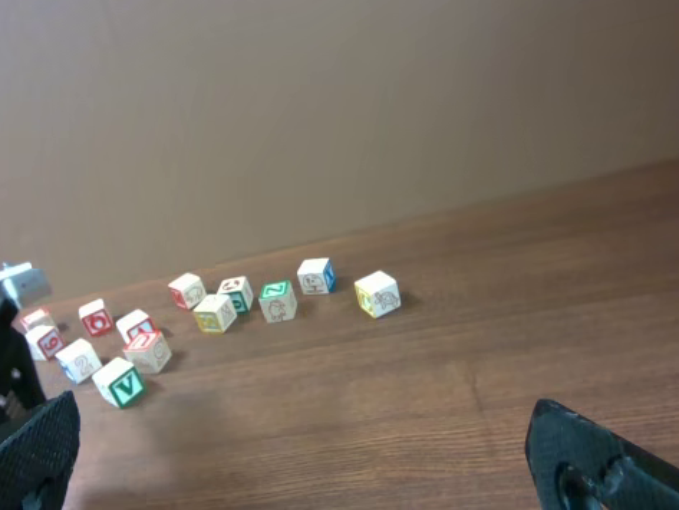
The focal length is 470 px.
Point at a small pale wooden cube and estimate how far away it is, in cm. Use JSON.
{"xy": [79, 359], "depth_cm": 47.5}
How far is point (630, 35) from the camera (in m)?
0.52
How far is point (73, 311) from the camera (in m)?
0.65
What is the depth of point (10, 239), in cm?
65.9
